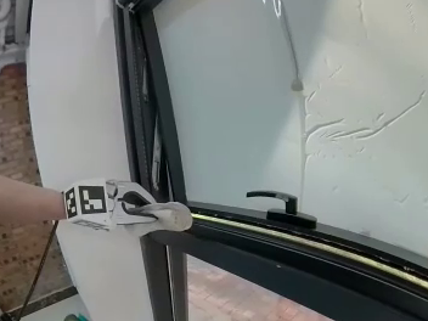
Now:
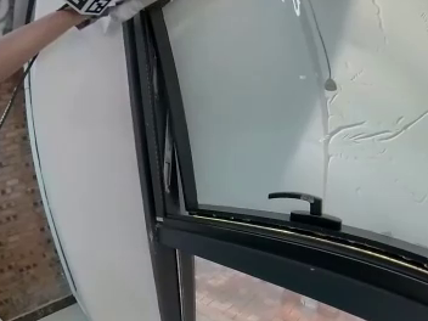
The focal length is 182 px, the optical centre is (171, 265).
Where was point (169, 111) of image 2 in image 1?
[158, 112]
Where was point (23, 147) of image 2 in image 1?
[27, 142]
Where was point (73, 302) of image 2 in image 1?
[74, 292]
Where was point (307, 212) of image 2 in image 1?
[282, 210]
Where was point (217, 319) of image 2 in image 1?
[213, 313]
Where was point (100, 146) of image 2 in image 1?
[92, 147]
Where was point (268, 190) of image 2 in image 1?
[246, 188]
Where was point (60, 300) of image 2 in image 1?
[62, 291]
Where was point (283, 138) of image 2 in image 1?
[263, 137]
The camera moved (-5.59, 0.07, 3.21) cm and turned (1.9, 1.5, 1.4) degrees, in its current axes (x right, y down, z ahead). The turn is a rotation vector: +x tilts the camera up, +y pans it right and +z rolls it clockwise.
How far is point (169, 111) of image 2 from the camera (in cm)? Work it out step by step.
In image 1: (158, 112)
Lens distortion: too large to triangulate
Depth by eye ≈ 42.9 cm
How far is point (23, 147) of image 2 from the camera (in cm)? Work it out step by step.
In image 1: (27, 142)
Lens distortion: too large to triangulate
Depth by eye ≈ 105.3 cm
